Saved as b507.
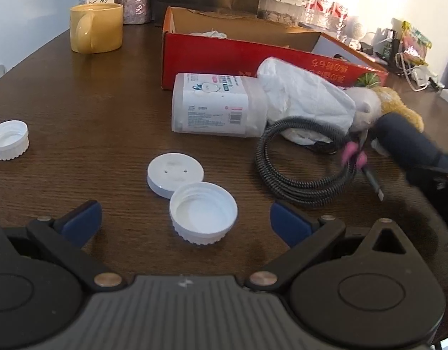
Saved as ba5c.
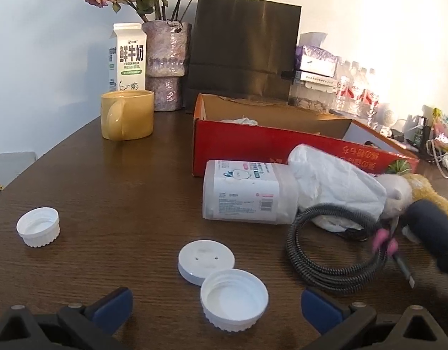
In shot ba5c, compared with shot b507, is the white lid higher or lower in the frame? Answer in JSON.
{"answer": "lower"}
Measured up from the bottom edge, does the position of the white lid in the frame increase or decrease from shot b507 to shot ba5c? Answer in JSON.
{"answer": "decrease"}
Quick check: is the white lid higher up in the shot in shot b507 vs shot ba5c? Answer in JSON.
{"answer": "yes"}
